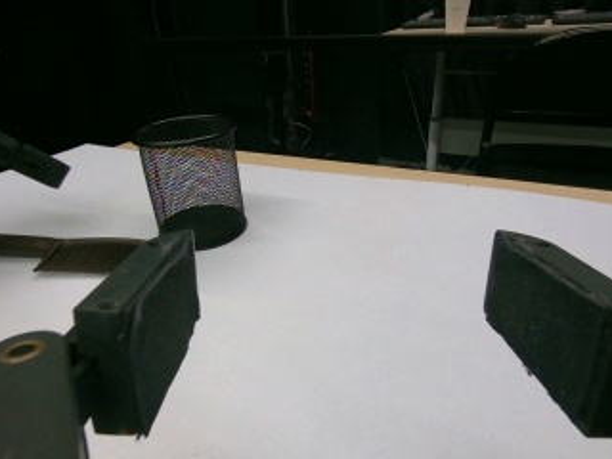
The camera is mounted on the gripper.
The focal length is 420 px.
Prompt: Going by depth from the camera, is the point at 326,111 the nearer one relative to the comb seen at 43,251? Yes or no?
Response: No

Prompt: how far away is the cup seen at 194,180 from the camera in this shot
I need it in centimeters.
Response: 33.3

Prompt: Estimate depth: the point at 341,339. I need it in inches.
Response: 10.1

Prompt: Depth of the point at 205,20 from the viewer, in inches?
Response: 57.2

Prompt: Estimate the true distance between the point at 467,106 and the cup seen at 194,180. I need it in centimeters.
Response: 178.8

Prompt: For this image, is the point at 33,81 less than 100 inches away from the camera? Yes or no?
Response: Yes

